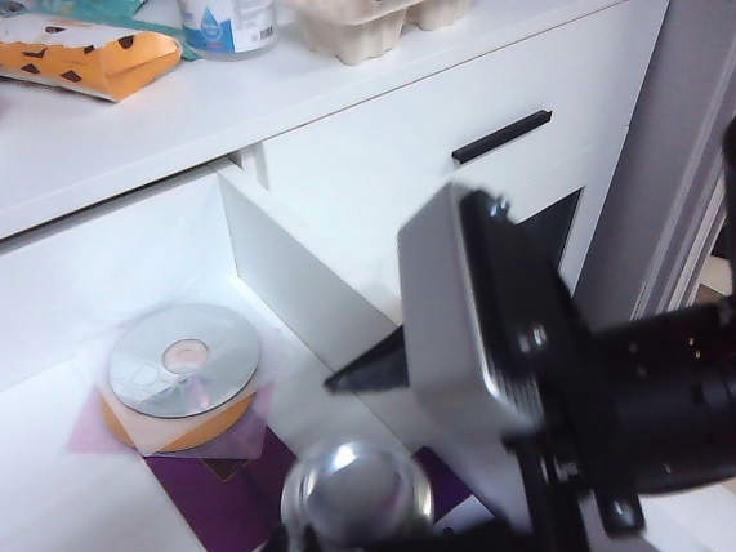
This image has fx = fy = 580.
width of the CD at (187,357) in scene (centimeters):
12
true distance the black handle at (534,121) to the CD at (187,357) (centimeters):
47
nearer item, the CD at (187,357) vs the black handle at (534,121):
CD
